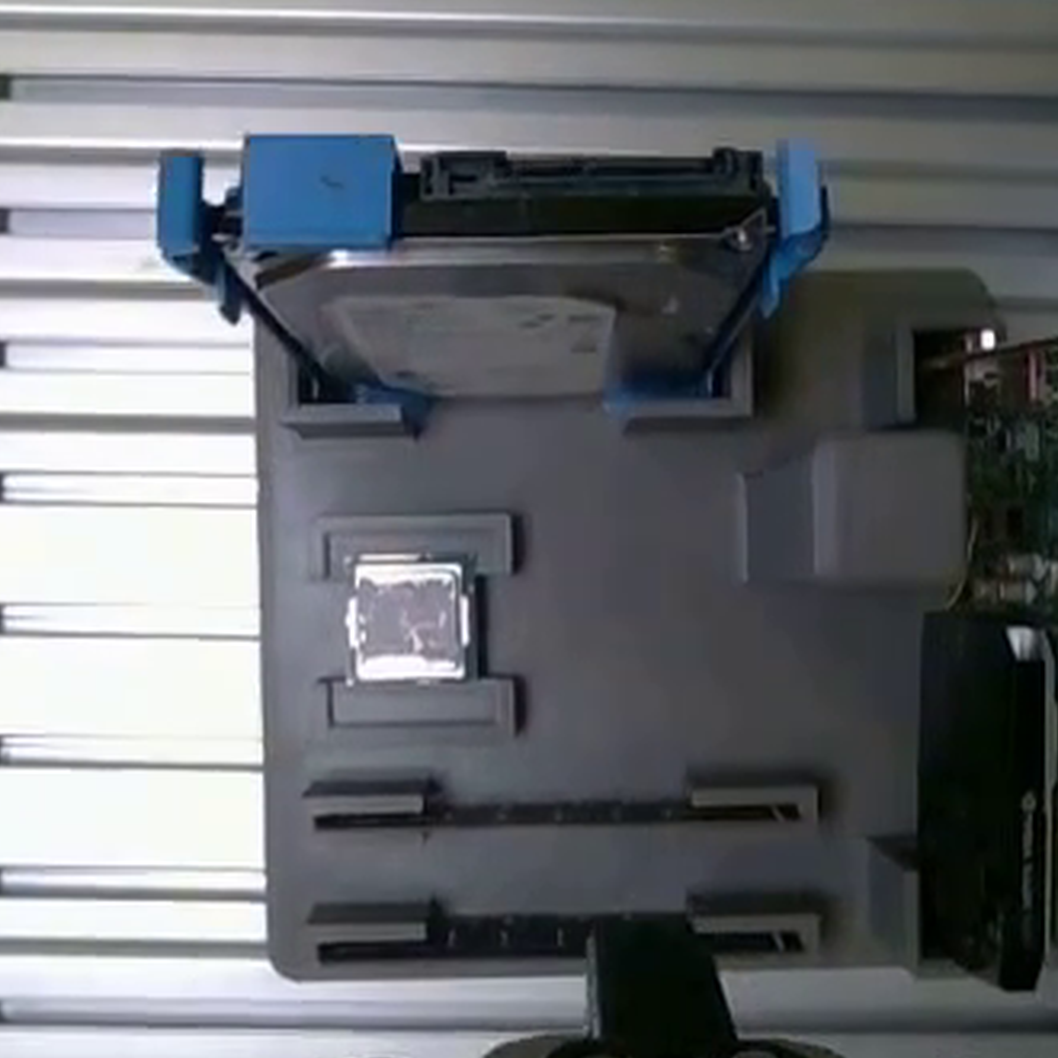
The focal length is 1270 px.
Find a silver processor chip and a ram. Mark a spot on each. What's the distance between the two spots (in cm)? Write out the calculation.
Silver processor chip: at (405, 620), depth ≈ 36.0 cm
Ram: at (559, 809), depth ≈ 37.1 cm
Offset across the image ≈ 7.1 cm
Depth offset = 37.1 - 36.0 = 1.1 cm
Straight-line distance = sqrt(offset across the image^2 + depth offset^2) = sqrt(7.1^2 + 1.1^2) = 7.2 cm
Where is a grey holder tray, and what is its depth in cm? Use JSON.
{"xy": [591, 520], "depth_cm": 37.1}
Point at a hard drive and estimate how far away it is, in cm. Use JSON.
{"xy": [498, 328], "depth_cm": 27.6}
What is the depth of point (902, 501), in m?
0.236
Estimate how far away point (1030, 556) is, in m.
0.308
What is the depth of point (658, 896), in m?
0.374
